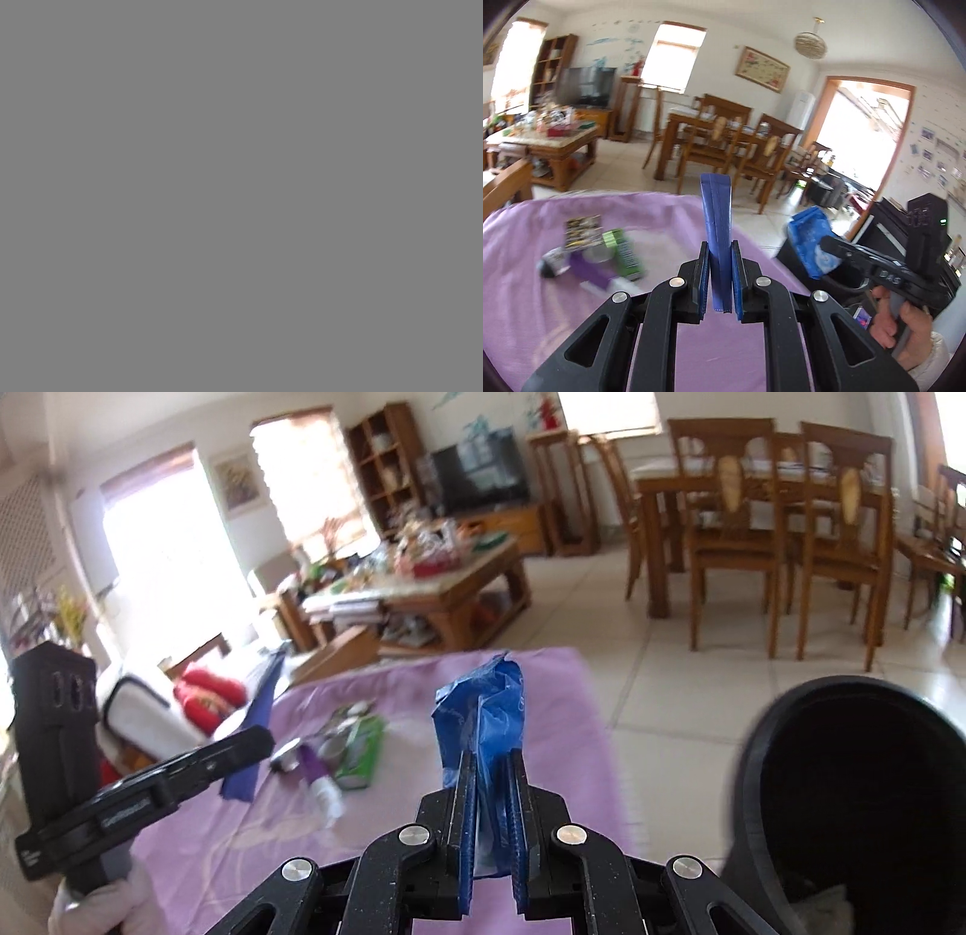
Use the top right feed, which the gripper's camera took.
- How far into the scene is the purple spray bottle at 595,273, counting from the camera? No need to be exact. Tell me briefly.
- 0.18 m or so.
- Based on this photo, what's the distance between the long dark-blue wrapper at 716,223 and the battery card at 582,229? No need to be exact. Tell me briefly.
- Straight line: 0.24 m.
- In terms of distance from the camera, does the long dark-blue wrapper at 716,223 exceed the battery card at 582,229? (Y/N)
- N.
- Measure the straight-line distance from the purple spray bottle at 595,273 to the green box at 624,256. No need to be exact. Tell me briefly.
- My estimate is 0.05 m.
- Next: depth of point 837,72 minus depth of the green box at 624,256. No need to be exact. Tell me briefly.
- Point 837,72 sits 2.19 m further back.
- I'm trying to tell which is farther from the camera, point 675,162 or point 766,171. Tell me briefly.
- I think point 675,162.
